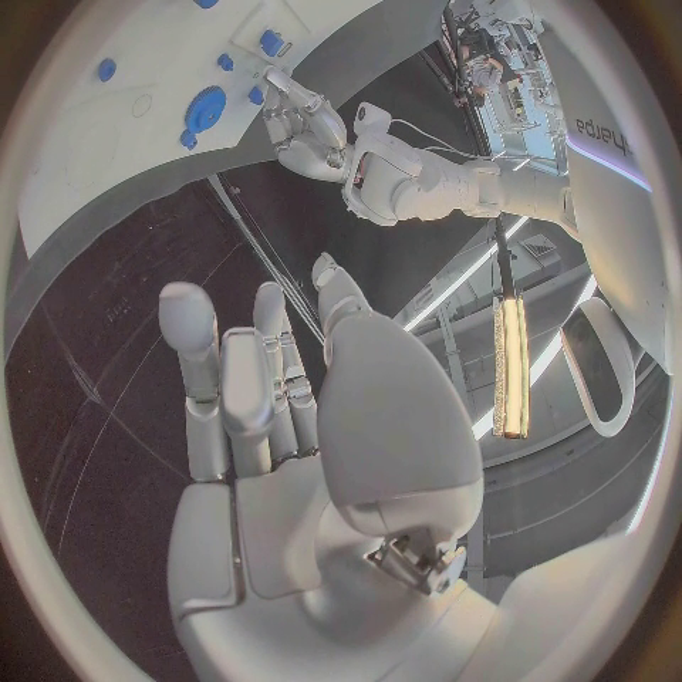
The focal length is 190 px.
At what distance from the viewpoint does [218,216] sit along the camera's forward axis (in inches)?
29.80

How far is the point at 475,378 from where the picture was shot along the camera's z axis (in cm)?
235.1

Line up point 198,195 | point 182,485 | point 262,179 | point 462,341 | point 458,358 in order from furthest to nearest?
point 462,341 > point 458,358 > point 262,179 > point 198,195 > point 182,485

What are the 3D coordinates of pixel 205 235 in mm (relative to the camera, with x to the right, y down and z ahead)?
(-594, -389, 706)

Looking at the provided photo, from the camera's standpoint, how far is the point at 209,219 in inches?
28.34

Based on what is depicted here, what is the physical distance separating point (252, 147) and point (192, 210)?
1.754 ft

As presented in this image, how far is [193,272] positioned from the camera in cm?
66.5

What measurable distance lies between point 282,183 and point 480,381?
304.8cm

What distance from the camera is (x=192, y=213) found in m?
0.65

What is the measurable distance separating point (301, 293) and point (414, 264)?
2.872 ft

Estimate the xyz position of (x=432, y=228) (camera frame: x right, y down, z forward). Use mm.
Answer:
(730, -675, 1223)

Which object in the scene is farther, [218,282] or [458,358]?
[458,358]

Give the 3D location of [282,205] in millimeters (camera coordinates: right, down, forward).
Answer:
(-329, -680, 1054)

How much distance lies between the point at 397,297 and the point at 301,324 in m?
0.83

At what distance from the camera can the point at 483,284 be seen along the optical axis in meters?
2.76

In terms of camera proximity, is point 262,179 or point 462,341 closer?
point 262,179

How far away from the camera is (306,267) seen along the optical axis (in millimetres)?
1262

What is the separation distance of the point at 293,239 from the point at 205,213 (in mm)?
579

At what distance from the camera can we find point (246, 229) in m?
0.89

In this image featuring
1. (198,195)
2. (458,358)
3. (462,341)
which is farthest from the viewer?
(462,341)

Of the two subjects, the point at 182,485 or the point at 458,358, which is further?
the point at 458,358

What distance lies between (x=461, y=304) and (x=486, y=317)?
648mm

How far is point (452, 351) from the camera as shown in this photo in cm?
228.3
